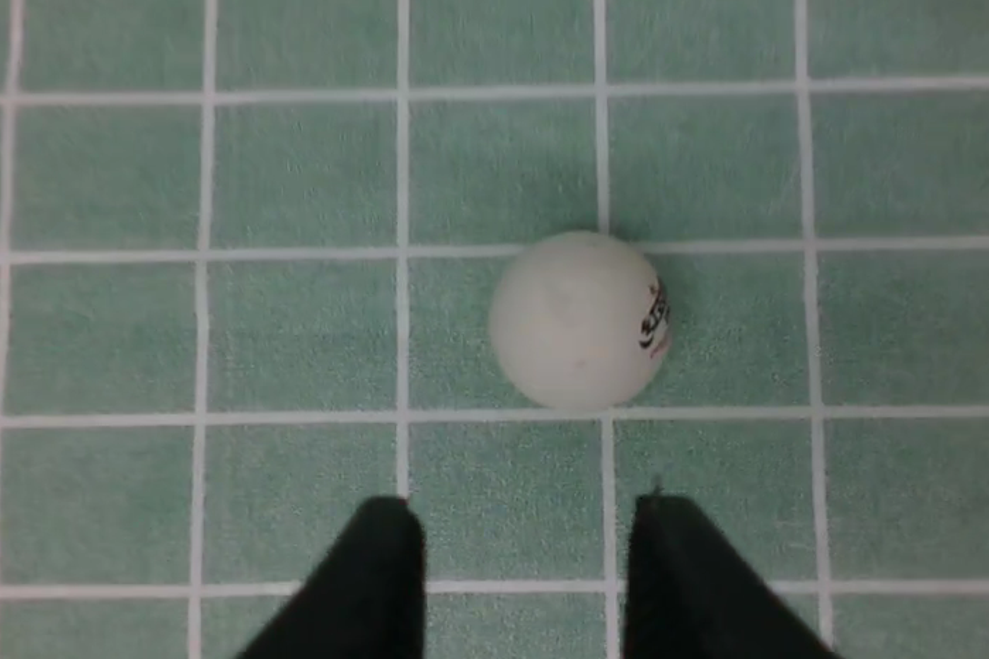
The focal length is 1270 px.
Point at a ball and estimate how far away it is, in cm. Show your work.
Position in the image: (580, 310)
Edges: (580, 232), (580, 412)
Span in the image = 412 − 232 = 180 px
True span ≈ 4.0 cm
Depth = focal length × true span ÷ span in the image = 1270 × 4.0 ÷ 180 = 28.2 cm
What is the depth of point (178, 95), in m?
0.321
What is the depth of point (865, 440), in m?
0.294
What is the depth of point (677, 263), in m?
0.305
